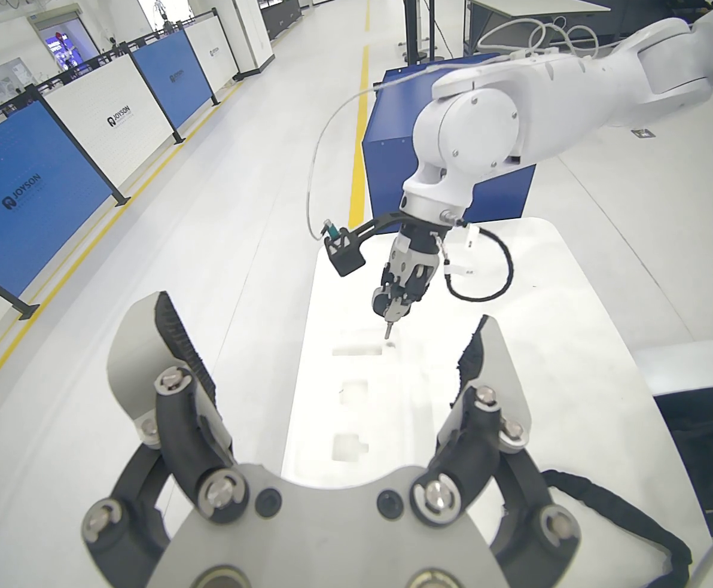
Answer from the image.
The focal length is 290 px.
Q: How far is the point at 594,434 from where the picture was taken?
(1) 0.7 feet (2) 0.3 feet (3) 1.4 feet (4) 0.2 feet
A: 3
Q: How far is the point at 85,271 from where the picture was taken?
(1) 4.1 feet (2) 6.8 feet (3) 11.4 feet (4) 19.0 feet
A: 2
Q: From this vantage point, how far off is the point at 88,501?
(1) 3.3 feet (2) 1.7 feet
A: 1
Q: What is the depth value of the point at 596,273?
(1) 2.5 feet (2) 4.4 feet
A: 2
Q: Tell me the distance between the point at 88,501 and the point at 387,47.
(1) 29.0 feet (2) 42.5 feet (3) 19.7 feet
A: 3
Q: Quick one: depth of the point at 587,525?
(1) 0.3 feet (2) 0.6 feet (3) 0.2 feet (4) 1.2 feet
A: 4
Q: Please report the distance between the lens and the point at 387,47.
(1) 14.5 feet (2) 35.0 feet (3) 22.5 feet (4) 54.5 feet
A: 1
